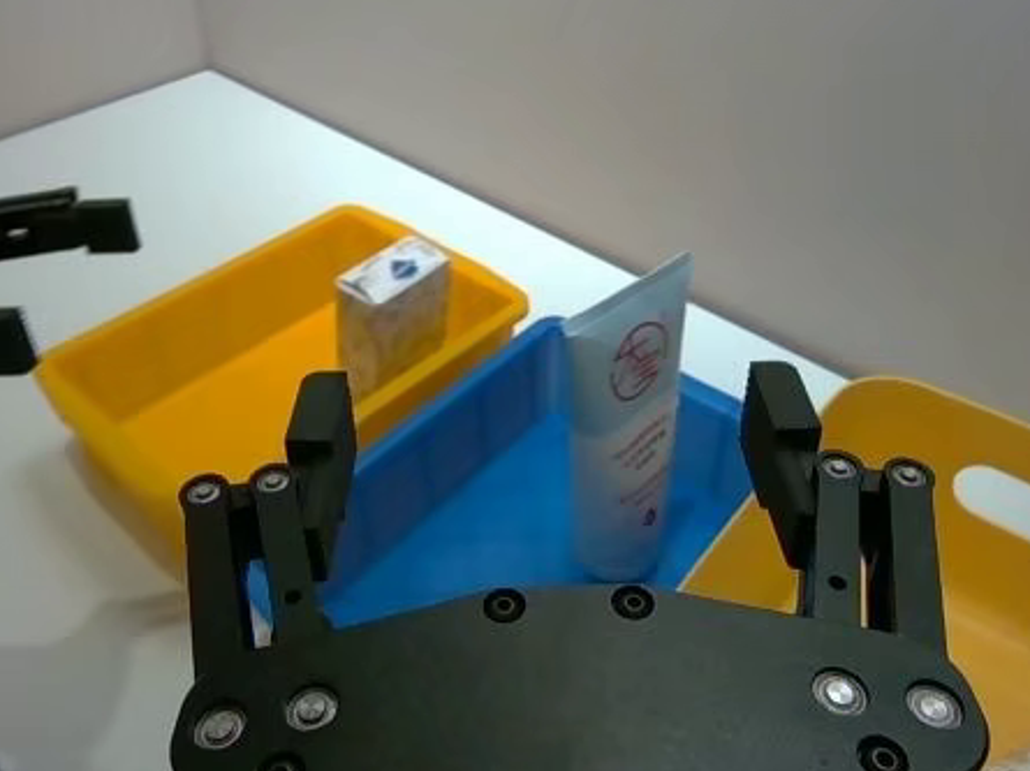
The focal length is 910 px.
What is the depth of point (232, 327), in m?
0.598
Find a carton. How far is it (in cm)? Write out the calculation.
Pixel: (394, 318)
Edge pixels: (339, 350), (452, 265)
Size in pixels = sqrt((452 - 339)^2 + (350 - 265)^2) = 141 px
Physical size ≈ 8.4 cm
Depth = focal length * physical size / size in pixels = 910 * 8.4 / 141 = 54.2 cm
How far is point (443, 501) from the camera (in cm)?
51.3
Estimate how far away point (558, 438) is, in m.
0.561
